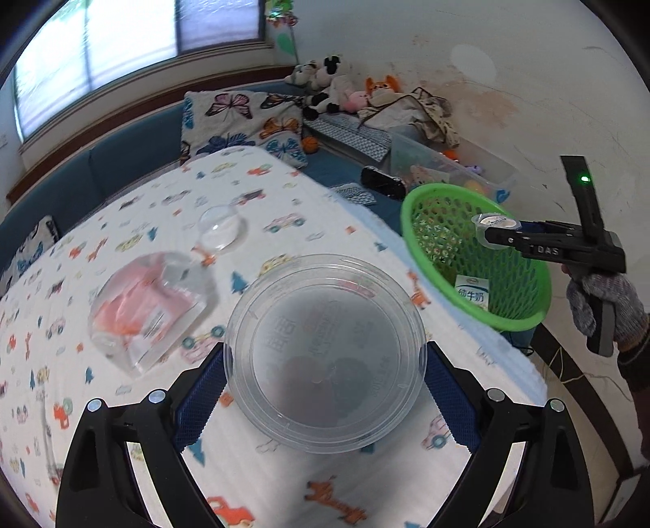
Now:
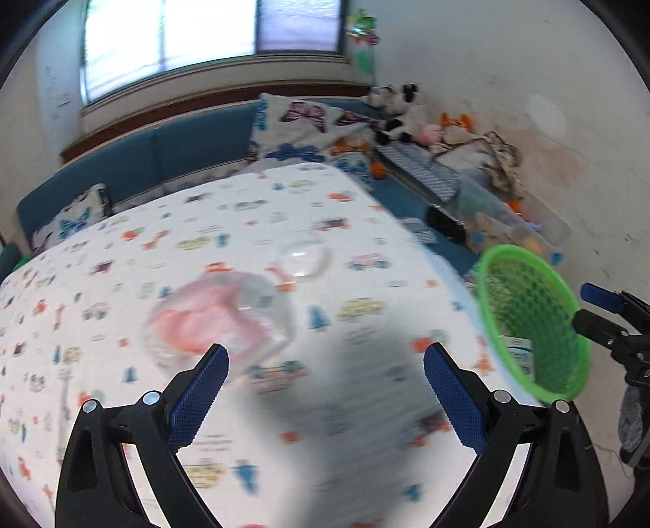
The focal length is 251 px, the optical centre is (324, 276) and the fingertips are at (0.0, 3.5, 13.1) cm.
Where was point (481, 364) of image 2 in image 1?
[415, 298]
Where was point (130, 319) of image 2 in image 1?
[83, 325]
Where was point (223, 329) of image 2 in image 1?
[149, 305]
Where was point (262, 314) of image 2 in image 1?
[182, 286]
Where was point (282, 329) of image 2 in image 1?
[203, 296]
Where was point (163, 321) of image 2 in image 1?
[102, 313]
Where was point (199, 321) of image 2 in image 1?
[129, 304]
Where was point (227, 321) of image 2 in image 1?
[152, 297]
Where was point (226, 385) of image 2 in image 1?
[165, 360]
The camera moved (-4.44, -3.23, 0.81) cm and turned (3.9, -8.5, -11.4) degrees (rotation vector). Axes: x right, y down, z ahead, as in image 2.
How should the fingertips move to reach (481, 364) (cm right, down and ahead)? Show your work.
Same point in image 1: (415, 298)
Lens distortion: too large to triangulate
Estimated depth ≈ 21.3 cm
Right of the camera ≈ 16.4 cm
Down from the camera ≈ 9.2 cm
Offset = (right, down, depth) - fingertips = (16.4, 9.2, 21.3) - (0.0, 3.5, 13.1) = (16.4, 5.7, 8.2) cm
Would closing now pinch that exact spot? no
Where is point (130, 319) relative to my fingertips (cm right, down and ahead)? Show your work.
Same point in image 1: (83, 325)
Lens distortion: too large to triangulate
Estimated depth ≈ 22.5 cm
Right of the camera ≈ -22.6 cm
Down from the camera ≈ 5.1 cm
Offset = (right, down, depth) - fingertips = (-22.6, 5.1, 22.5) - (0.0, 3.5, 13.1) = (-22.6, 1.6, 9.4) cm
Would closing now pinch that exact spot? no
